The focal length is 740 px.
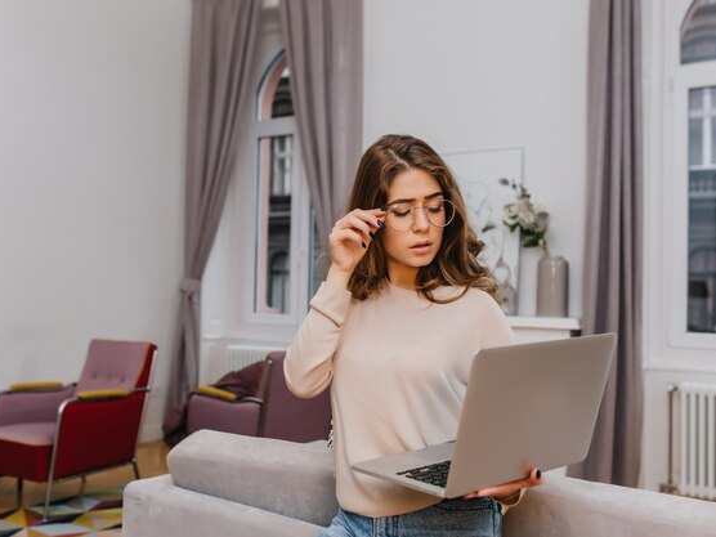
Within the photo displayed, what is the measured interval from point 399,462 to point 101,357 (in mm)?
3644

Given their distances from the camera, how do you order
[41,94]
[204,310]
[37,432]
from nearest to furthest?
[37,432], [41,94], [204,310]

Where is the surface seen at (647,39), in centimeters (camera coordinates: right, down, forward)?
(165, -131, 416)

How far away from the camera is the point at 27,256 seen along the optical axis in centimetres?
477

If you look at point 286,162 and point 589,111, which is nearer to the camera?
point 589,111

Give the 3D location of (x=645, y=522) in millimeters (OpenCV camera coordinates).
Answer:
(452, 399, 1148)

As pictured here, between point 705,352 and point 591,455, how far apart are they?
0.86 metres

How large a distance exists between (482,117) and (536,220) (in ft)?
2.70

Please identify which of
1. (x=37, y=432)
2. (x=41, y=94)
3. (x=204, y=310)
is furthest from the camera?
(x=204, y=310)

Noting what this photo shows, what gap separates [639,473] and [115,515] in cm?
277

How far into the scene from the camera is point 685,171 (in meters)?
4.15

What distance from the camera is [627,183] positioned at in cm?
402

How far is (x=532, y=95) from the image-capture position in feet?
14.9

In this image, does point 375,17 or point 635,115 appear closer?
point 635,115

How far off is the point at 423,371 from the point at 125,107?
4.74 metres

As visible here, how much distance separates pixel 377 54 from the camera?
518 centimetres

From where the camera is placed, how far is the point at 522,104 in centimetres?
457

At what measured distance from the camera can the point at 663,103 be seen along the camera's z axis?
4173mm

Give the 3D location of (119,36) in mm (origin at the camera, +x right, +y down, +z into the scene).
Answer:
(-1735, -1684, 5404)

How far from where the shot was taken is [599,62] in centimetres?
416

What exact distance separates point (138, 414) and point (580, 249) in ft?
8.90

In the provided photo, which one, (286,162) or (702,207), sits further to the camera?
(286,162)

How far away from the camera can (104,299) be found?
5.30 metres
